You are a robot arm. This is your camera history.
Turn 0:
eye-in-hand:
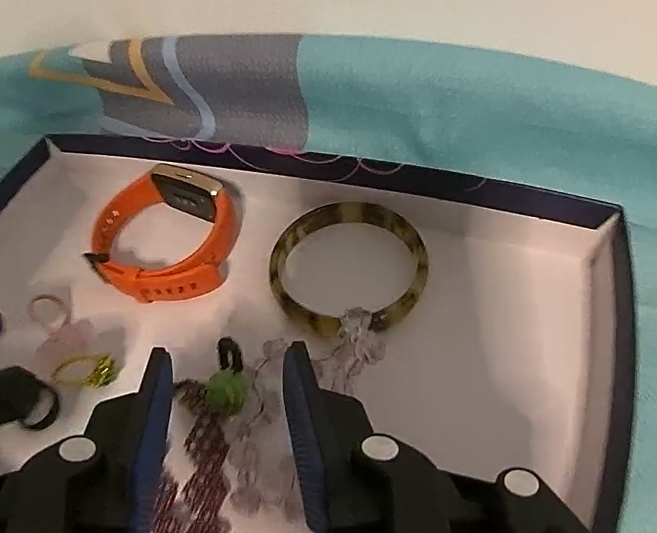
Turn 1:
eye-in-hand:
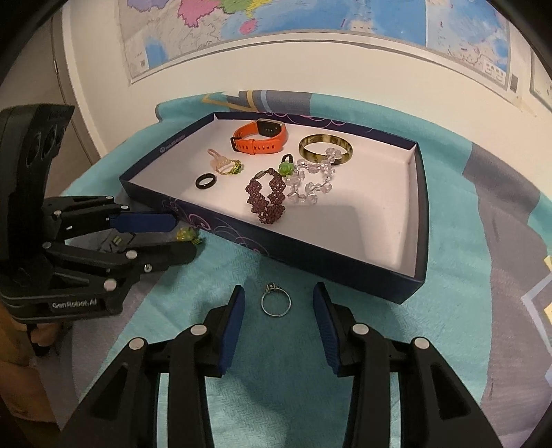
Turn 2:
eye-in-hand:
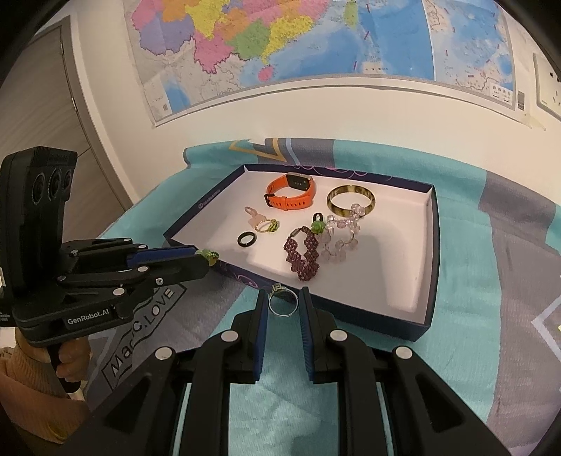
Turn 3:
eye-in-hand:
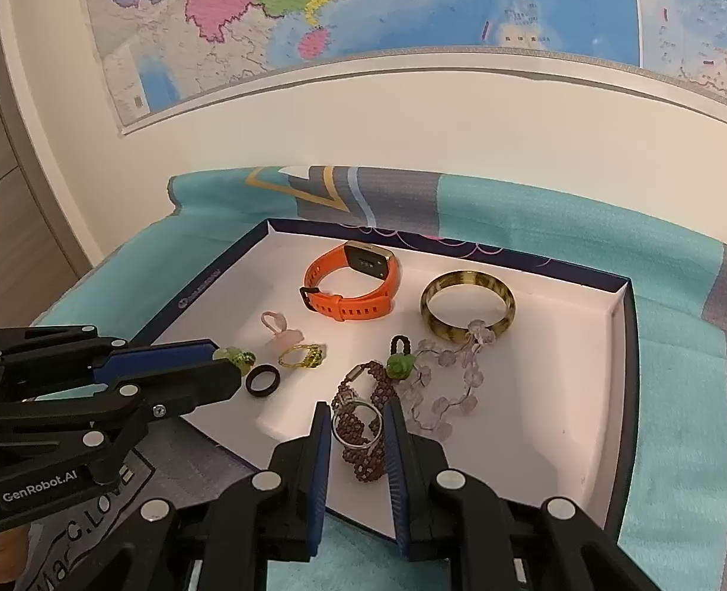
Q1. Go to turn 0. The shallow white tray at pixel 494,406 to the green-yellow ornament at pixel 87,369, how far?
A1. 15.3 centimeters

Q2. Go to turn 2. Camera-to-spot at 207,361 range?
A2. 6.4 centimeters

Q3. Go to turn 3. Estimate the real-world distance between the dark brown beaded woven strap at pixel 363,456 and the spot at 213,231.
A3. 33.7 centimeters

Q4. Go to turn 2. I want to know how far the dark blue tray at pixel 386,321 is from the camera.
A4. 12.8 centimeters

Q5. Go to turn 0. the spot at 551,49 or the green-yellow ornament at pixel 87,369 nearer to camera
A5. the green-yellow ornament at pixel 87,369

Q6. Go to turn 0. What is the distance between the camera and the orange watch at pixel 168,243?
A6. 20.8 centimeters

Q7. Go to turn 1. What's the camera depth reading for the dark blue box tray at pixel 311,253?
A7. 11.7 centimeters

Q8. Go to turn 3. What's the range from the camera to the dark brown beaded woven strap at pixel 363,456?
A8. 16.3 centimeters

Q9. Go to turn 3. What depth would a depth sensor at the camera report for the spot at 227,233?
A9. 38.7 centimeters

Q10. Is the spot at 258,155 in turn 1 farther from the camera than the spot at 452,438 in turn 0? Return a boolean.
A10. true

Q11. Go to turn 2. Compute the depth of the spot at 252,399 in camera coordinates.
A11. 12.8 centimeters

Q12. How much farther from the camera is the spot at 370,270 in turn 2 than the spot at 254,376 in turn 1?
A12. 8.9 centimeters

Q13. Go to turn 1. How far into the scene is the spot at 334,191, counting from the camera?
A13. 18.1 centimeters

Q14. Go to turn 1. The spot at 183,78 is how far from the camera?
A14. 35.5 centimeters

